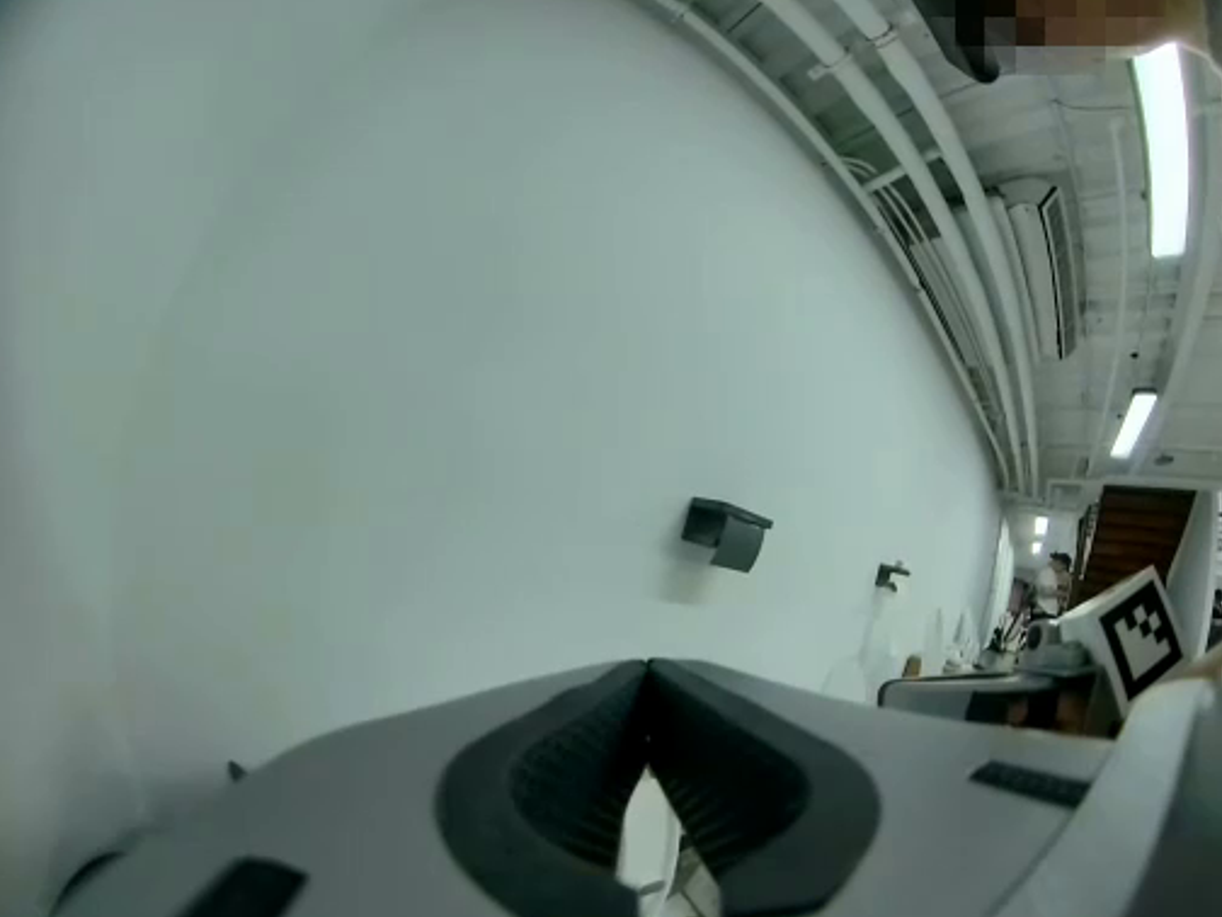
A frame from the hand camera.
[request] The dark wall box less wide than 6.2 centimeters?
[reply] no
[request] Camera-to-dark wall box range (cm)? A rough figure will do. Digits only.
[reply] 73
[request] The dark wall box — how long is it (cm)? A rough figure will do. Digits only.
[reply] 18
